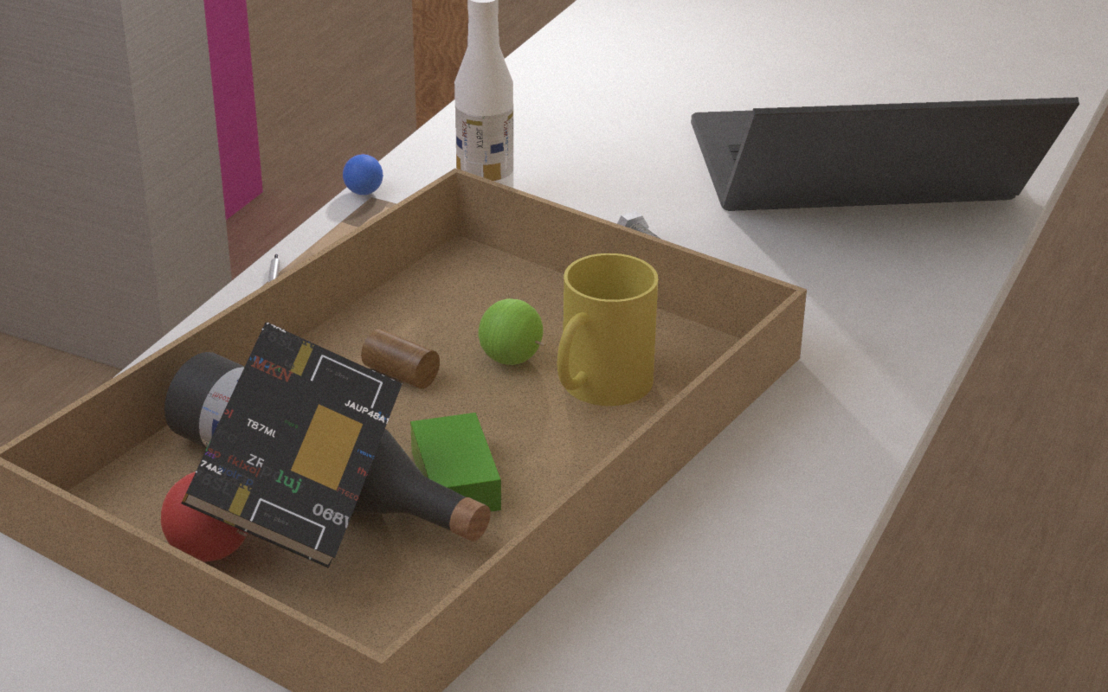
camera range to the point at (296, 666) (metres) = 1.3
3D distance between the book at (293, 445) and the point at (296, 666) (metres) = 0.2
the block at (457, 457) depth value (metres) = 1.5
range the block at (457, 457) to the laptop at (878, 151) (metres) = 0.6
dist the cylinder at (400, 358) to the point at (366, 177) (metres) = 0.4
the point at (739, 319)–the point at (382, 621) distance (metres) = 0.5
